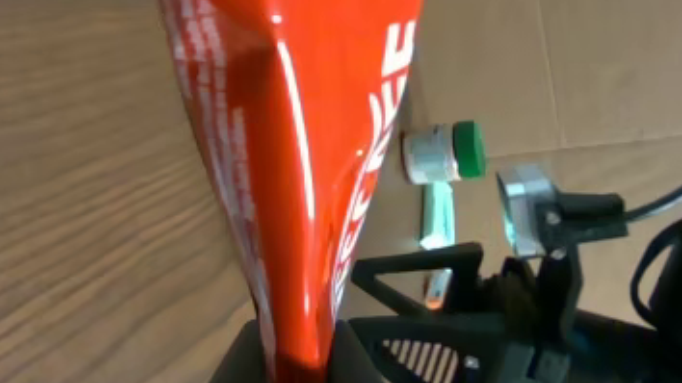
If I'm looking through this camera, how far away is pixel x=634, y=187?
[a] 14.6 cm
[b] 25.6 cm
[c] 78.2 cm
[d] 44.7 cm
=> [c] 78.2 cm
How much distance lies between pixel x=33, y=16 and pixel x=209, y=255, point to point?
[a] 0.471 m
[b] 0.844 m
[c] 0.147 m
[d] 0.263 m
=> [c] 0.147 m
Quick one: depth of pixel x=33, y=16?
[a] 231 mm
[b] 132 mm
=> [a] 231 mm
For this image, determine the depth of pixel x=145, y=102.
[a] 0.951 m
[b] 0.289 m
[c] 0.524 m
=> [b] 0.289 m
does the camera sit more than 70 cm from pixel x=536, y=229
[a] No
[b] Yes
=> [a] No
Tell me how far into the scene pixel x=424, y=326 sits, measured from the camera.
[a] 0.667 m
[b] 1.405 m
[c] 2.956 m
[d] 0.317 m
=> [d] 0.317 m
